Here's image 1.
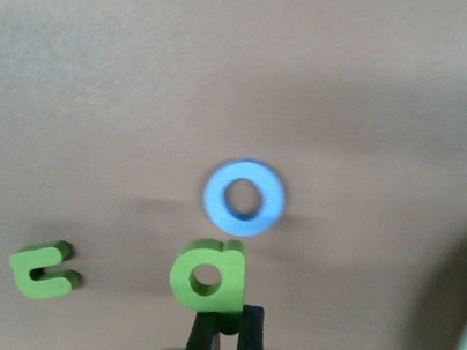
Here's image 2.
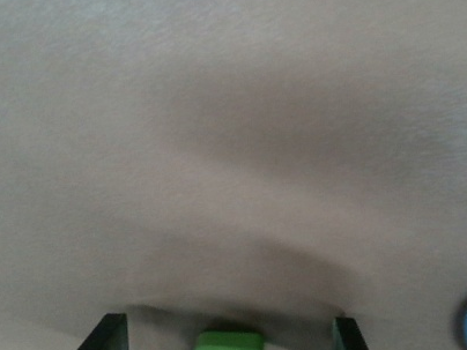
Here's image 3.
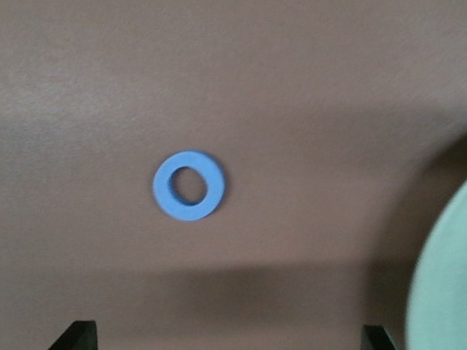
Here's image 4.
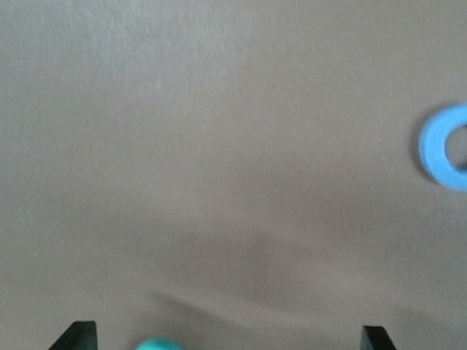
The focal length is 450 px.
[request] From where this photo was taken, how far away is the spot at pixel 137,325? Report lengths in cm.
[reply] 19.5
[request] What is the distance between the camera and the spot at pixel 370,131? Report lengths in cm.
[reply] 17.3
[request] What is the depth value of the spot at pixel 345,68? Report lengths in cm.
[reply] 17.0
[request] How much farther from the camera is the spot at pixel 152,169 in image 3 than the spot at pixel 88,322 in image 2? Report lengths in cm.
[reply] 5.6
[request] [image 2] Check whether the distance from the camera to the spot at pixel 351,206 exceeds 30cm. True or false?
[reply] False
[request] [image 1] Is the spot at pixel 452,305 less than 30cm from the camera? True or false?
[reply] True
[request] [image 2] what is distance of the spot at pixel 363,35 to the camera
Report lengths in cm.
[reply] 12.8
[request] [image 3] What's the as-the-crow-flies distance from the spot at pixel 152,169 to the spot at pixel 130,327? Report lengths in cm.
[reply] 8.1
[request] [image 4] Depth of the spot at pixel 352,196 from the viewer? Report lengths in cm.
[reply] 17.7
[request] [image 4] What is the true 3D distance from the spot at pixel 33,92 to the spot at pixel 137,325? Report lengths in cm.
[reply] 10.6
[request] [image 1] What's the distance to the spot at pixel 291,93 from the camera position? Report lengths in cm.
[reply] 18.6
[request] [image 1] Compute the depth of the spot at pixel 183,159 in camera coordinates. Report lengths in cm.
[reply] 19.5
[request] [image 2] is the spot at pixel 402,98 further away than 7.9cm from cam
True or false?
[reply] True
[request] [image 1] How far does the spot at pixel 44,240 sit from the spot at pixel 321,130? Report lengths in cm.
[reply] 13.4
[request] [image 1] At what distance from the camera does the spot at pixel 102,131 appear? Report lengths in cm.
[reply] 19.4
